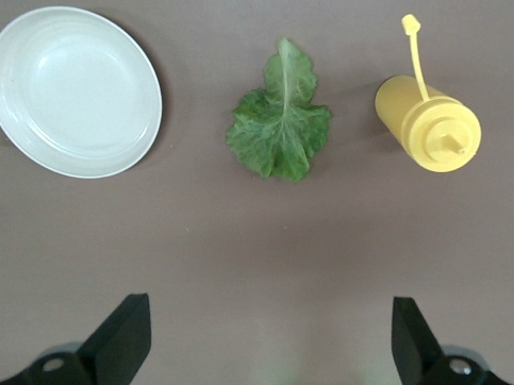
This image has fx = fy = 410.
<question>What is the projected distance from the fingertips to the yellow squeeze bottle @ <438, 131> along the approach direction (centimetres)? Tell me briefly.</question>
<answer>18.0 cm forward.</answer>
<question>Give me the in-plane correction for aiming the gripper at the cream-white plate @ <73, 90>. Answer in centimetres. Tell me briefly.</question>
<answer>The move is 25.9 cm to the left and 10.0 cm up.</answer>
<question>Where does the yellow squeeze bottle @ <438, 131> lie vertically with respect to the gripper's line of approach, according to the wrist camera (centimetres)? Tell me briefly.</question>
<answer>Move 6.0 cm up.</answer>
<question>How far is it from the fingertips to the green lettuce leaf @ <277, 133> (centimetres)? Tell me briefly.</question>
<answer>Estimated at 34.3 cm.</answer>
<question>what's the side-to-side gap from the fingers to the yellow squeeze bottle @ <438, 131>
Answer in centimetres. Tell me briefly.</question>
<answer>Something like 12.4 cm to the right.</answer>
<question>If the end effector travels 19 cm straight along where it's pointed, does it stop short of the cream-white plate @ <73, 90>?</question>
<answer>Yes</answer>
